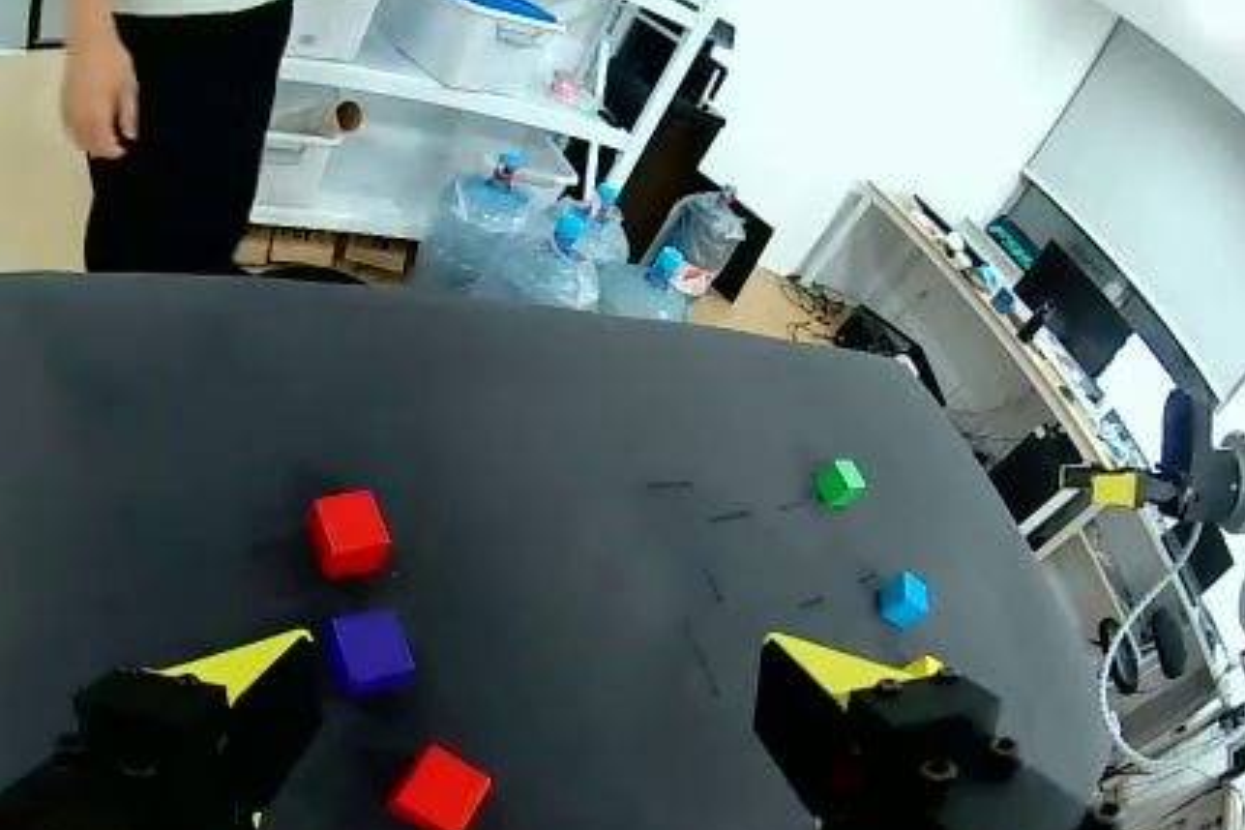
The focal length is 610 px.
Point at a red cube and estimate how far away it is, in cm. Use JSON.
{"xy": [349, 535], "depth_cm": 27.2}
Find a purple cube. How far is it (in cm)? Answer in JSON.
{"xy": [370, 651], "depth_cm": 23.9}
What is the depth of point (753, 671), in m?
0.345
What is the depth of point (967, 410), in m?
2.668
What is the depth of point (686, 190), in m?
2.022
